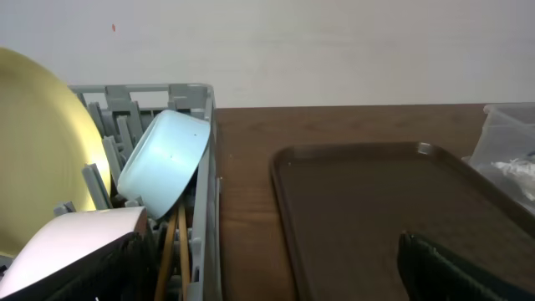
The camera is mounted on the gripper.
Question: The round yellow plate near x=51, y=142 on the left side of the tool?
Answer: yes

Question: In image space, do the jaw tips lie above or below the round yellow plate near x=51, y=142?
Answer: below

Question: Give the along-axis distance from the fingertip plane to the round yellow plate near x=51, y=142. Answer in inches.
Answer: about 7 in

